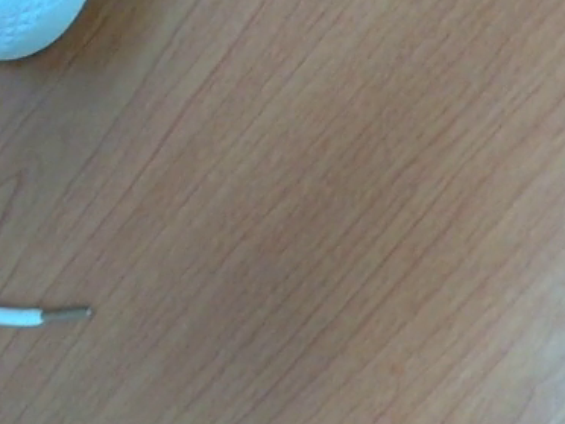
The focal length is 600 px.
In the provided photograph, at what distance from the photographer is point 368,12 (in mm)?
178

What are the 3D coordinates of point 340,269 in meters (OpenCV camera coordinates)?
(0.018, 0.018, 0.184)

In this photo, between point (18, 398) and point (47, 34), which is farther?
point (18, 398)

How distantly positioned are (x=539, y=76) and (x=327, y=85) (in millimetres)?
61

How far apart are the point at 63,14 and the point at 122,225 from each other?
6.7cm

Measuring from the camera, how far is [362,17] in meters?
0.18

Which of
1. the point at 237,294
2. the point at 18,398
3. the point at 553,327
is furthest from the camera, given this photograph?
the point at 18,398

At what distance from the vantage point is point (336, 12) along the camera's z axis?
18.1 cm

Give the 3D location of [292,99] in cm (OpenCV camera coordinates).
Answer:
(0.3, -3.4, 18.5)

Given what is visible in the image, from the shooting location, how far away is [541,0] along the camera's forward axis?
0.17 m

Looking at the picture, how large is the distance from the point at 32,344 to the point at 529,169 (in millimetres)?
178

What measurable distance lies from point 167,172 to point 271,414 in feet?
0.28

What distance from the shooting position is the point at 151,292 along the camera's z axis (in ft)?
0.66

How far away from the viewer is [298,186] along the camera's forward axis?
0.611 ft

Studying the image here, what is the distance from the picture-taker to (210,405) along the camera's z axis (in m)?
0.20

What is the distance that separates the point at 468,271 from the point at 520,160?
35 mm

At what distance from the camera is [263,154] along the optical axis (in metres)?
0.19

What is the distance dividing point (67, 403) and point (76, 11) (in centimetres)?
13.3

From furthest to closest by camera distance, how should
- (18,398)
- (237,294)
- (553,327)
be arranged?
1. (18,398)
2. (237,294)
3. (553,327)

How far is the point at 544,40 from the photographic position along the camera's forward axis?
16.6 cm

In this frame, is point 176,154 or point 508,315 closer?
point 508,315

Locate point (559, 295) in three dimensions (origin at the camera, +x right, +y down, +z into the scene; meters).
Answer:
(0.080, 0.024, 0.167)

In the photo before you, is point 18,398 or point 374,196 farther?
point 18,398
